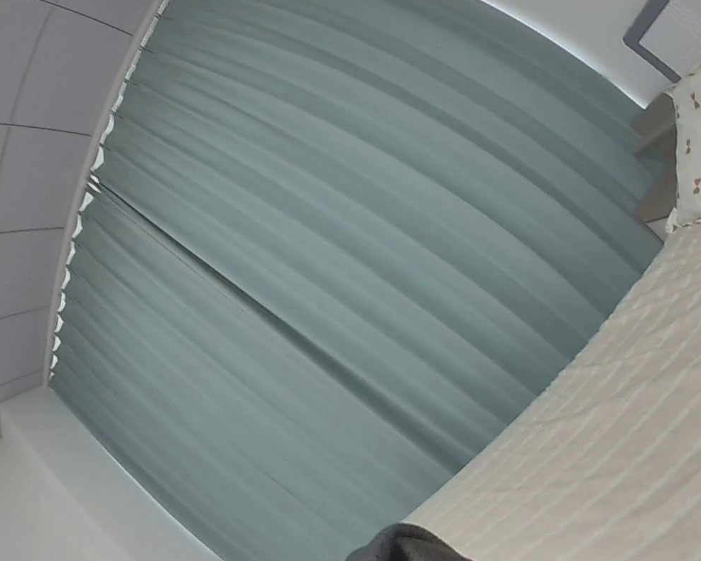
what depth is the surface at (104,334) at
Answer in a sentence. The estimated depth of the surface at (104,334) from the camera is 2103 millimeters.
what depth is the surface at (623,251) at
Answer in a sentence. The estimated depth of the surface at (623,251) from the camera is 1232 millimeters.
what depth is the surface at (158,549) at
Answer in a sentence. The estimated depth of the surface at (158,549) from the camera is 1814 millimeters.
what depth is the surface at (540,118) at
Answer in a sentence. The estimated depth of the surface at (540,118) from the camera is 1306 millimeters.
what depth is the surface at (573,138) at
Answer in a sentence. The estimated depth of the surface at (573,138) from the camera is 1277 millimeters.
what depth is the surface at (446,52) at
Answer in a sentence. The estimated depth of the surface at (446,52) from the camera is 1385 millimeters.
